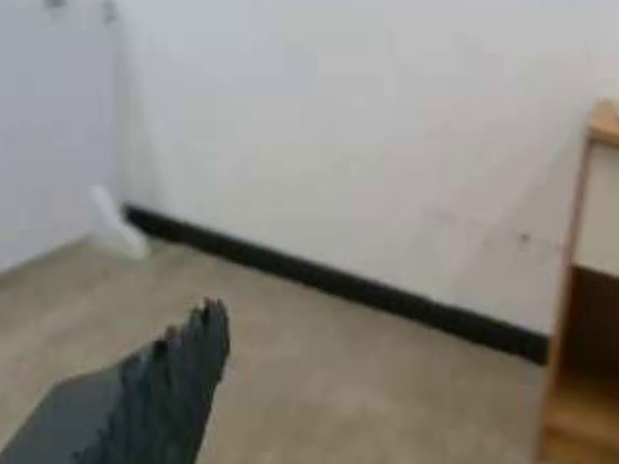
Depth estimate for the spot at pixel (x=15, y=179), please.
1.481 meters
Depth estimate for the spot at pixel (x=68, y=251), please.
1.626 meters
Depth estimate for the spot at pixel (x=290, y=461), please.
1.053 meters
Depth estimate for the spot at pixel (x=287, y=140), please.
1.543 meters
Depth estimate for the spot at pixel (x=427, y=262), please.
1.429 meters
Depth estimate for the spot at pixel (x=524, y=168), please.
1.310 meters
